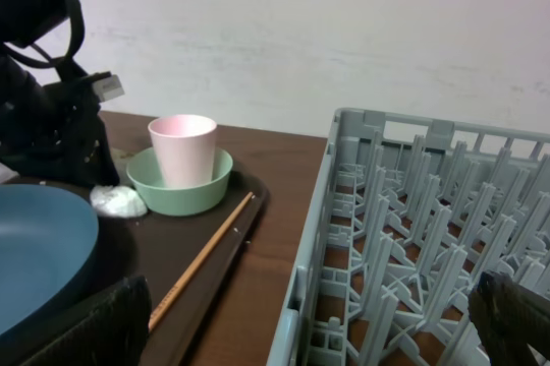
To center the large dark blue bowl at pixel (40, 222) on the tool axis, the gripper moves 10.6 inches left and 4.0 inches down.
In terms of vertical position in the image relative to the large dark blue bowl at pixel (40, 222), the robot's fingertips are further down.
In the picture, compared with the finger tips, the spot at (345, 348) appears lower.
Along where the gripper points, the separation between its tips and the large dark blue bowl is 8.2 inches.
